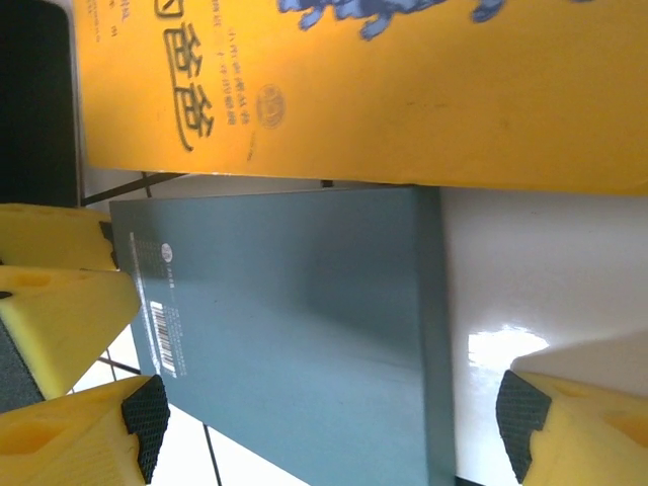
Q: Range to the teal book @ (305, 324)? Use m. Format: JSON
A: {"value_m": 0.109}
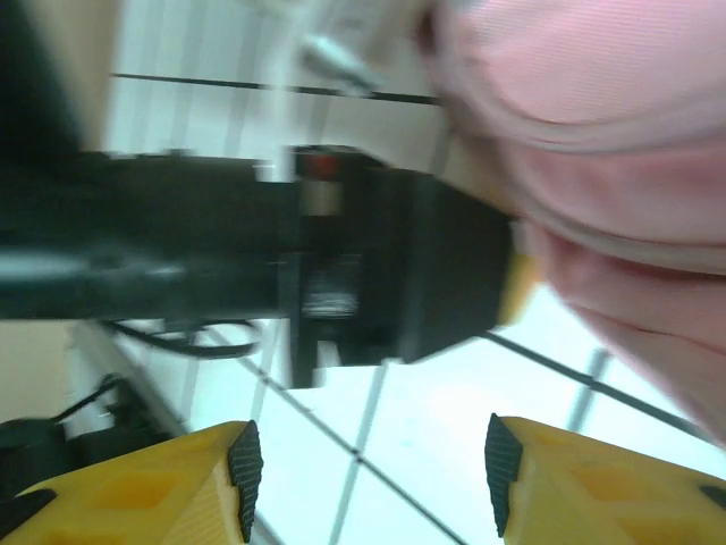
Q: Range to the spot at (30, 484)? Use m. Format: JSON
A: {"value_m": 0.342}
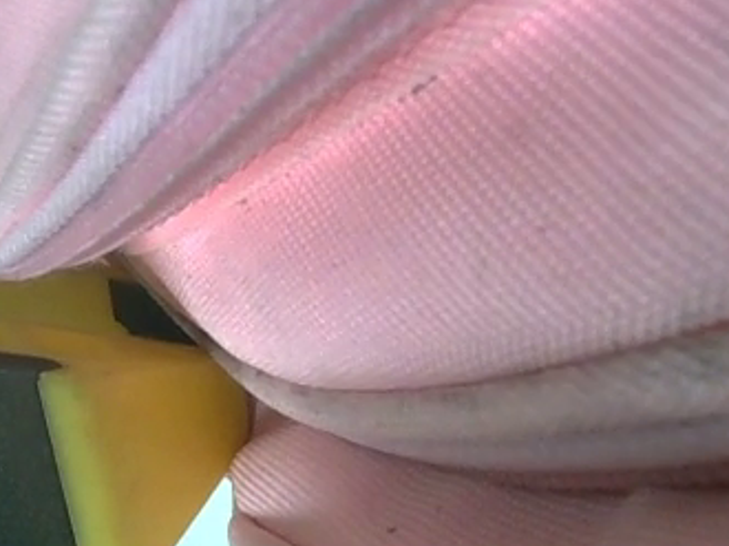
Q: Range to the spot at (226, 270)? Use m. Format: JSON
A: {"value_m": 0.092}
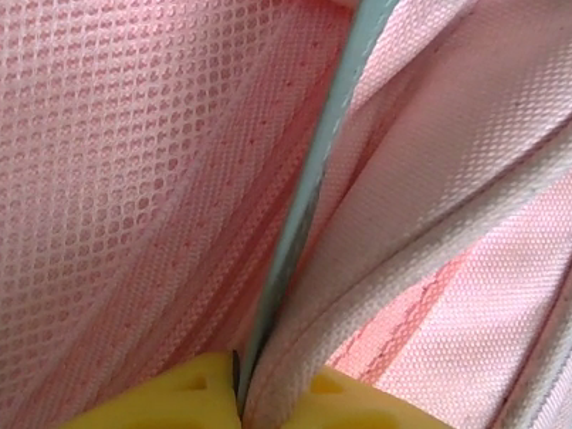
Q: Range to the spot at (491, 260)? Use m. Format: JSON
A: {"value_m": 0.116}
